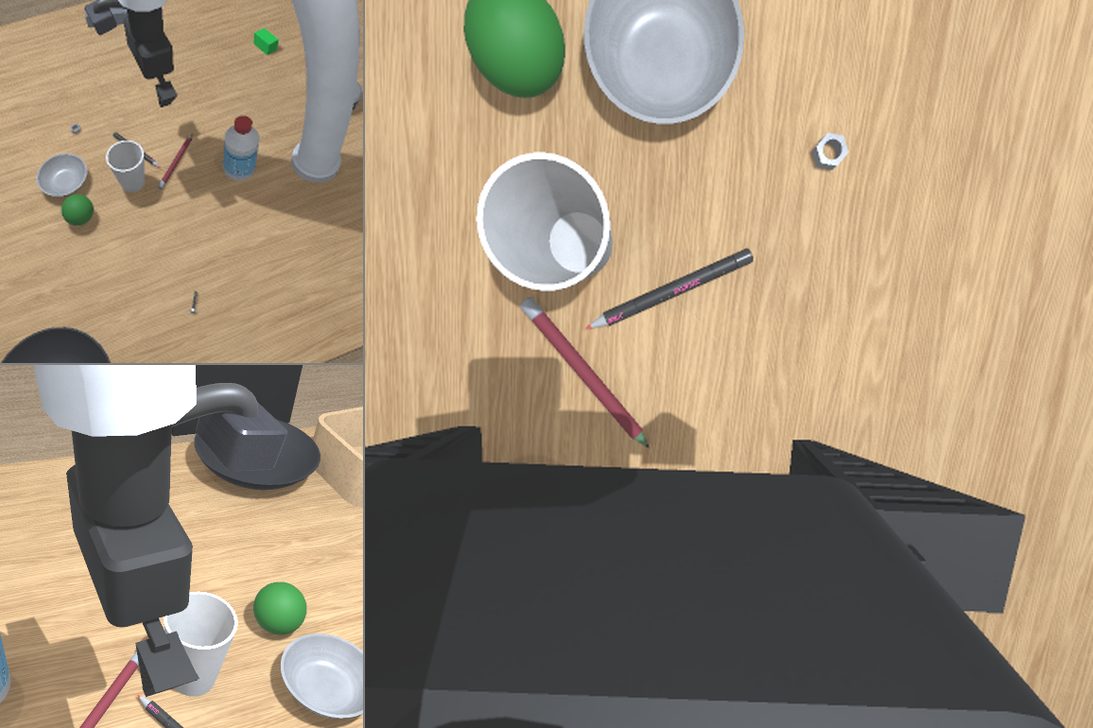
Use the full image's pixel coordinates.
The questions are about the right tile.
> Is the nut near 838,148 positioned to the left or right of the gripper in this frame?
right
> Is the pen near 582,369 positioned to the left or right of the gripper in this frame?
left
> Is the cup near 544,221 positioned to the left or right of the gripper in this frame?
left
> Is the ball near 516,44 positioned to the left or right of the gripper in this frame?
left
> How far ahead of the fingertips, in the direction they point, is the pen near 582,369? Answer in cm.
Roughly 16.8 cm ahead of the tips.
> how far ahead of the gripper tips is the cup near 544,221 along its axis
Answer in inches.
6.4 in more.
